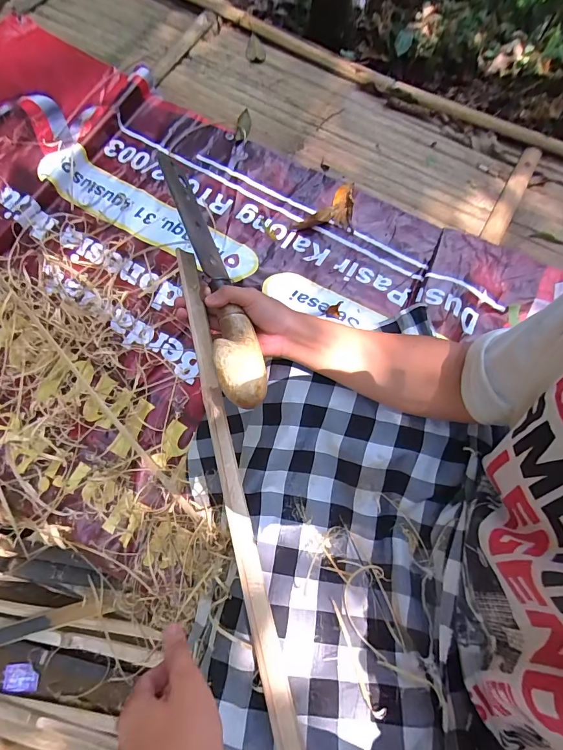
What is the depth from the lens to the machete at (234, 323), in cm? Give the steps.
Edge pixels: (169, 156), (238, 407)
Real span across the line of sight ~ 30.1 cm
Apparent span = sqrt((238 - 169)**2 + (407 - 156)**2) = 260 px
Focal length ~ 370 px
Depth = focal length * real span / apparent span = 370 * 30.1 / 260 = 42.8 cm
